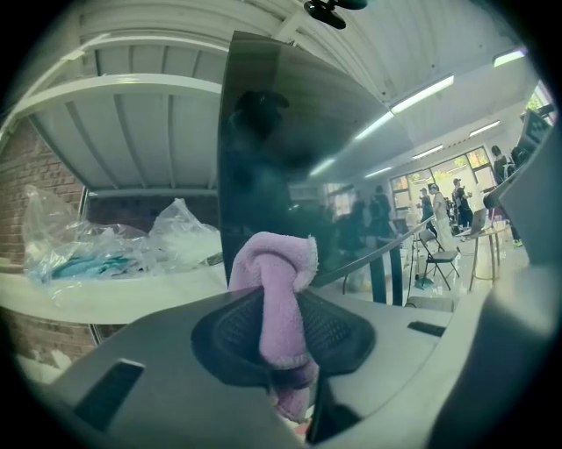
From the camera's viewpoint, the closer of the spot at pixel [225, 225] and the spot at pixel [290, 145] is the spot at pixel [225, 225].
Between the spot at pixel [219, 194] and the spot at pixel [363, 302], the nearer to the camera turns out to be the spot at pixel [363, 302].
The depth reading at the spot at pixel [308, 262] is 0.108 metres.
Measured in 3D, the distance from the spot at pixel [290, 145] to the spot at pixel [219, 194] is 0.110 metres.
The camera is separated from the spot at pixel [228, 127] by 0.126 metres.
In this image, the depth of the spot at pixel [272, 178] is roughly 0.143 metres.
